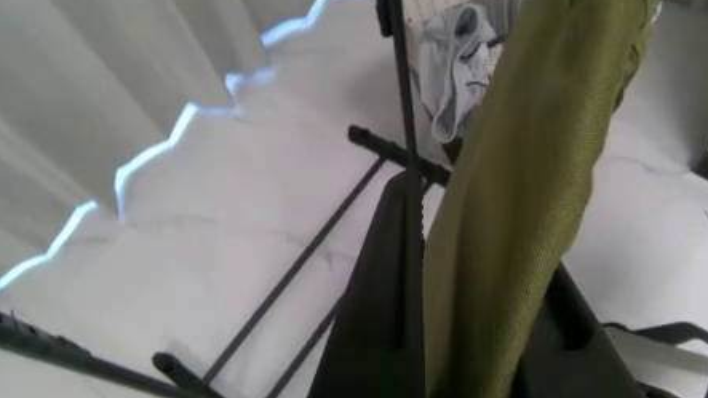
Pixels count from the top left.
As far as I can tell, the spot at pixel [448, 42] is 85.5 cm from the camera.
The range from the camera to the spot at pixel [152, 262] is 131.1 cm.
The camera depth at the spot at pixel [187, 341] is 118.8 cm.
The 3D distance between the spot at pixel [214, 135] and the spot at pixel [187, 341] comes to 58.3 cm.
Ranking the spot at pixel [333, 283] and the spot at pixel [214, 135] by depth, the farther comes out as the spot at pixel [214, 135].
From the lens, the spot at pixel [624, 139] is about 126.2 cm away.
From the viewpoint of this photo, the spot at pixel [195, 384] is 111.4 cm away.
The spot at pixel [333, 283] lies at a distance from the spot at pixel [624, 139] of about 81.5 cm.
